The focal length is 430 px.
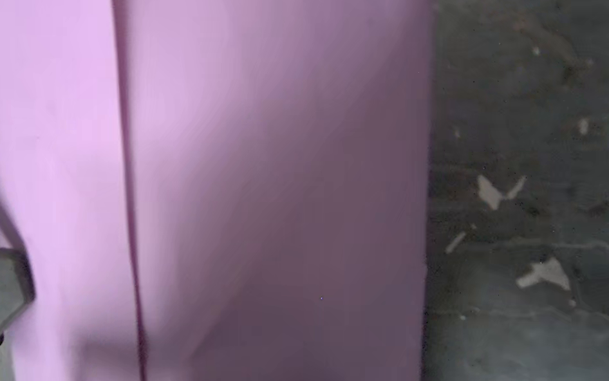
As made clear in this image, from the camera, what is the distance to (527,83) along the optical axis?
0.482 feet

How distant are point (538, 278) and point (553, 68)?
0.178ft

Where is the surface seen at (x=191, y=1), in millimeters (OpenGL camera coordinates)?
(-17, 27, -63)

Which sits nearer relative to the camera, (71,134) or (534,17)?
(71,134)

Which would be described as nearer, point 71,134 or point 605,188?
point 71,134

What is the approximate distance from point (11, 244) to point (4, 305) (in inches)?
0.74

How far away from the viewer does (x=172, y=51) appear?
0.210 feet

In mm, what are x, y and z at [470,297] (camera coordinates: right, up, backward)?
(47, -30, -153)

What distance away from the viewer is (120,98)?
6.4 cm

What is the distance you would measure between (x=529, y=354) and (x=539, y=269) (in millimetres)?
22

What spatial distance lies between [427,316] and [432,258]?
0.058 feet

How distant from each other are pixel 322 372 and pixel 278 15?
2.66 inches

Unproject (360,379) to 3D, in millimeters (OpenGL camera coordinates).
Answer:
(11, -39, -105)

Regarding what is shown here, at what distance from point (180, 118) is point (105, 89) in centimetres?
1.3

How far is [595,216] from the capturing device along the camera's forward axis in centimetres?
13.8

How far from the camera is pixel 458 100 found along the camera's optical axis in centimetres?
15.7

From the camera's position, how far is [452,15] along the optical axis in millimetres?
159

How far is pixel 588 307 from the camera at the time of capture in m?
0.14

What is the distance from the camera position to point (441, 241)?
0.518 ft

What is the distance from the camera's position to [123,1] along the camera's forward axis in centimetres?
6.0
